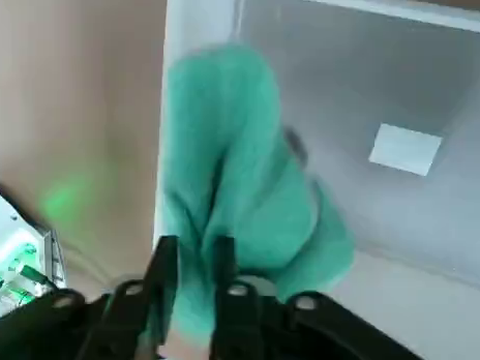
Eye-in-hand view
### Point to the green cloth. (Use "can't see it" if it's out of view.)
(238, 165)

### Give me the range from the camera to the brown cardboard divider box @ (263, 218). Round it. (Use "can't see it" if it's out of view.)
can't see it

